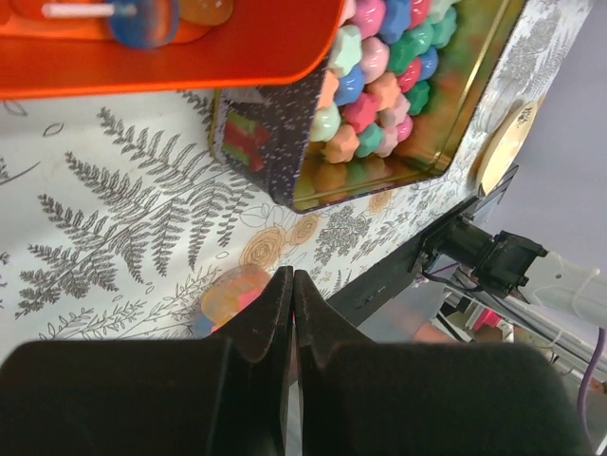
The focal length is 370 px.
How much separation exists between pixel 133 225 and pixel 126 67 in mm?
87

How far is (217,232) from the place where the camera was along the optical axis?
208 mm

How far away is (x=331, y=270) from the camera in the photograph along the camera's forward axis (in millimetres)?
350

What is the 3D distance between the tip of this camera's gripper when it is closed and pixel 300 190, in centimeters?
4.1

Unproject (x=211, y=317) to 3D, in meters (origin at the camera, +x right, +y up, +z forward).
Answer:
(-0.051, -0.052, 0.223)

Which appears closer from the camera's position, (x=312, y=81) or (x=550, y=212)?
(x=312, y=81)

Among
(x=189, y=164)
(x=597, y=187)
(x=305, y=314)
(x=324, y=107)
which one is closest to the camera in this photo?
(x=305, y=314)

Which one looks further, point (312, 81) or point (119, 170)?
point (119, 170)

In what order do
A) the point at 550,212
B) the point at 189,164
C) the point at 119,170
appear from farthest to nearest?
the point at 550,212, the point at 189,164, the point at 119,170

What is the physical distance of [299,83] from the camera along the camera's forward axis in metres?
0.126

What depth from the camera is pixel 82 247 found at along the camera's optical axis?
0.501ft

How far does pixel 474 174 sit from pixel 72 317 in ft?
1.777

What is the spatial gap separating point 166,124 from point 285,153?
53 millimetres

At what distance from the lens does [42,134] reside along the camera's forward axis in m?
0.121

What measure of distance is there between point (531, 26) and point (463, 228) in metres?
0.276

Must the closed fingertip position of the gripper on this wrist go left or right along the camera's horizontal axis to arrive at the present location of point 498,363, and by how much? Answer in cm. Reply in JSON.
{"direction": "right", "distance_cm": 1.9}

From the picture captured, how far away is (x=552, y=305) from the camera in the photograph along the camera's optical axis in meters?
0.476

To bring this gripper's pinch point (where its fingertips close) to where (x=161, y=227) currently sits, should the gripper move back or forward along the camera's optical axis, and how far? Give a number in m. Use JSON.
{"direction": "forward", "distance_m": 0.029}

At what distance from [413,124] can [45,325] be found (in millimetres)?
256

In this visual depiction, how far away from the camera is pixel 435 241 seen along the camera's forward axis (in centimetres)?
55.4

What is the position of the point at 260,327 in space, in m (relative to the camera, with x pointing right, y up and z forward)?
(-0.008, -0.022, 0.085)

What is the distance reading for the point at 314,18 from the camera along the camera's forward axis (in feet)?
0.372

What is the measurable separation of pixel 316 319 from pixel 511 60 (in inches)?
18.01

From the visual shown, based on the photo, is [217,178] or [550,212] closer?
[217,178]

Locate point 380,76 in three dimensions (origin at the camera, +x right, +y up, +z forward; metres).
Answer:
(0.050, 0.091, 0.218)

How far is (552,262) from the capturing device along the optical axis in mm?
485

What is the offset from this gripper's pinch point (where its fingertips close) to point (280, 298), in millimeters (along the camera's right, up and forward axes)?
(-3, -1, -43)
